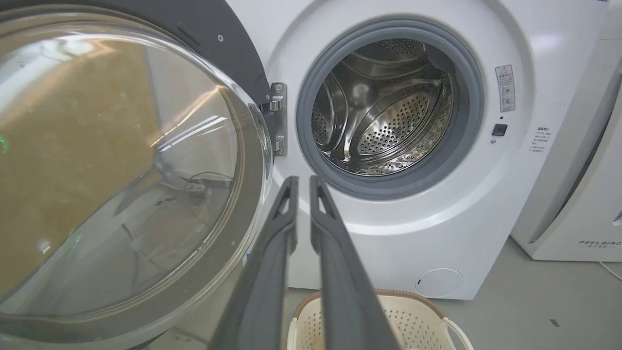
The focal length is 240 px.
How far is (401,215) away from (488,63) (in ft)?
1.062

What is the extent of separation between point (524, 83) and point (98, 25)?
0.573 m

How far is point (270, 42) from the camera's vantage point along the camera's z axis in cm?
38.2

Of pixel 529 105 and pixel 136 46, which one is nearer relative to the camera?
pixel 136 46

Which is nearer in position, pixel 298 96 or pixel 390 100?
pixel 298 96

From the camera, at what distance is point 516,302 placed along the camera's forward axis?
0.626 metres

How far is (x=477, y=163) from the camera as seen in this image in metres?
0.456

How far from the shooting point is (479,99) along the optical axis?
40.2 centimetres

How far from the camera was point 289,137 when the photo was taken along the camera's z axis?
0.468 metres

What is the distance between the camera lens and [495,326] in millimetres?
568

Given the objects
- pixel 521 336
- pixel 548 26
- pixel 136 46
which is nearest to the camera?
pixel 136 46

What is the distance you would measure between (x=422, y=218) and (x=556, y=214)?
1.765ft

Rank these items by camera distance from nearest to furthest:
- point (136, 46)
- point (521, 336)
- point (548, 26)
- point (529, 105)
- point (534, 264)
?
point (136, 46)
point (548, 26)
point (529, 105)
point (521, 336)
point (534, 264)

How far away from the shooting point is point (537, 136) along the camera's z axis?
403mm

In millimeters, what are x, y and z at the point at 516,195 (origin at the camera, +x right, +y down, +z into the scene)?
(417, 52, 457)

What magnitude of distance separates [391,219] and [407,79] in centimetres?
44.6

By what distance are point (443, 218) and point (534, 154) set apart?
20.2 cm

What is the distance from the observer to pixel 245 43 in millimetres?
311

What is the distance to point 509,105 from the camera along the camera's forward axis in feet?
1.323

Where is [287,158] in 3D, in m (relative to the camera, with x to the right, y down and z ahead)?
(-0.042, -0.023, 0.486)

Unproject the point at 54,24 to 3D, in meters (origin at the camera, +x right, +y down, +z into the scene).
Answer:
(-0.189, -0.109, 0.163)

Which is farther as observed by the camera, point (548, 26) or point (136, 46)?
point (548, 26)

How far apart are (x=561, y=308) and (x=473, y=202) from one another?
496 millimetres
